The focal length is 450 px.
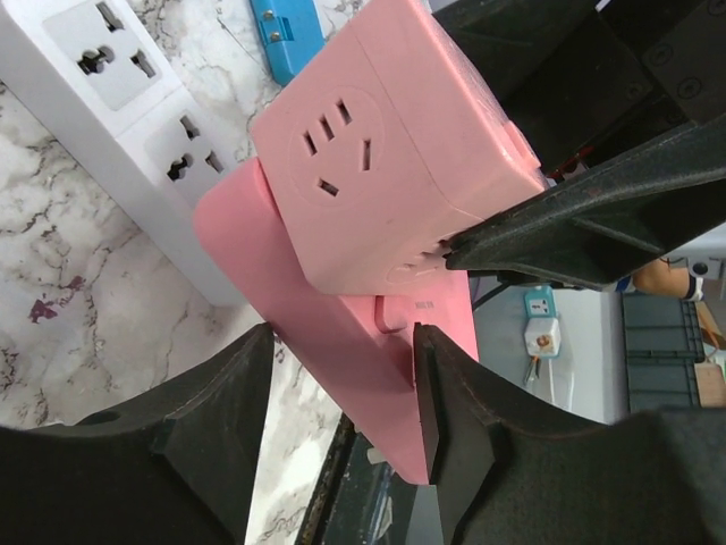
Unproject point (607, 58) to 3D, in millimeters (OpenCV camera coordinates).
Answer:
(85, -78, 155)

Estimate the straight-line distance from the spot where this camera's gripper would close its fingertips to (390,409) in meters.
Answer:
0.030

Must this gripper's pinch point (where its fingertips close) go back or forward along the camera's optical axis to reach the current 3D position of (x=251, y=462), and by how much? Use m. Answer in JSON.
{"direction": "back", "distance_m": 0.031}

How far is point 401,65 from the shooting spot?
3.93 inches

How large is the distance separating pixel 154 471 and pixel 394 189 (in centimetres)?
7.2

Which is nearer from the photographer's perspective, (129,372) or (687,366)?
(129,372)

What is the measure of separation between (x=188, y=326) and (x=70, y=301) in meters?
0.059

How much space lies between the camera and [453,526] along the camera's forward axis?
0.309 feet

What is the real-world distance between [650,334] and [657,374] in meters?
0.246

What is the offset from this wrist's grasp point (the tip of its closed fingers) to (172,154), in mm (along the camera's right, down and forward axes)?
(-78, -73, 45)

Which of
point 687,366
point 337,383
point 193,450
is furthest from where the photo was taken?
point 687,366

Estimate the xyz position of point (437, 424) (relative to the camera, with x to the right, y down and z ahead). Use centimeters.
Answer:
(1.7, 3.6, 10.9)

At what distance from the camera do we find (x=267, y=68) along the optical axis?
11.77 inches

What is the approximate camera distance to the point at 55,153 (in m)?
0.182

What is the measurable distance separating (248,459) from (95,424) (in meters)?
0.054

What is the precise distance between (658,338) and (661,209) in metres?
2.643

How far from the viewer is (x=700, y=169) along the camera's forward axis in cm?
11.2

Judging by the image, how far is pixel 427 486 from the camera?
0.453 meters

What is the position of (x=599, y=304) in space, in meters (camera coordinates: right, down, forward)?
(1.377, 0.159, 2.615)

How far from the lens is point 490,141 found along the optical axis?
0.302 ft

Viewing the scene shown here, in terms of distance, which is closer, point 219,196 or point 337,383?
point 219,196

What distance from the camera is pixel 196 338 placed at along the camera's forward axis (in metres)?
0.234

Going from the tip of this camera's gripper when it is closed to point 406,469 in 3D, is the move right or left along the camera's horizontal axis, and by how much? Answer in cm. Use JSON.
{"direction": "right", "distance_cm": 2.2}

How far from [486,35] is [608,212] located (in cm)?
7.0

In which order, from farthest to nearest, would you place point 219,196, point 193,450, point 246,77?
1. point 246,77
2. point 219,196
3. point 193,450

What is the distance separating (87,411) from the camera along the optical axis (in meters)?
0.185

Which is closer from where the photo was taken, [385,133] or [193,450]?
[193,450]
